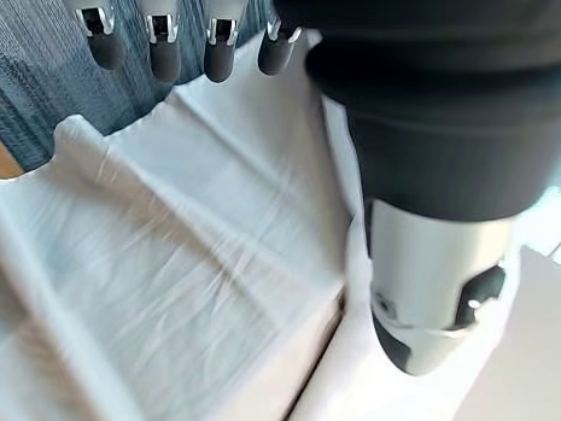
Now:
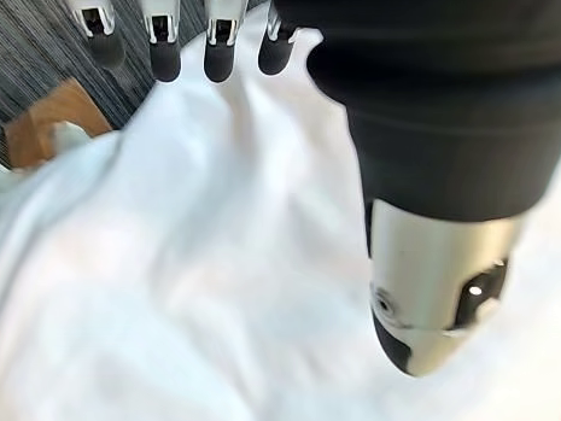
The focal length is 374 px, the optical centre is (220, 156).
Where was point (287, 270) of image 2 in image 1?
[182, 265]
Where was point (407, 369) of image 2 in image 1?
on the gripper
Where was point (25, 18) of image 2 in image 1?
out of view
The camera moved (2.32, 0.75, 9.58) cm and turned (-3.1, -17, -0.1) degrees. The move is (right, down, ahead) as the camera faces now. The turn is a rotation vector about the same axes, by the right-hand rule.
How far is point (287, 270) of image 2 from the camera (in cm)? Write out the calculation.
Match in image 1: (182, 265)
Lens distortion: small
Without the rotation = (182, 265) rotated by (3.1, 17, 0.1) degrees = (294, 245)
Shift in y = 245 - 270 = -25 px
Pixels from centre = 245 - 156 = 89 px
Depth = (focal length * move down - pixels from centre * move ahead) / shift = (374 * 0.75 - 89 * 9.58) / (-25) = (280.5 - 852.62) / (-25) = -572.12 / (-25) = 22.9 cm
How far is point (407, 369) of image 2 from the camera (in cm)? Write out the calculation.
Match in image 1: it moves with the camera, so can't triangulate
Estimated depth: about 10.2 cm
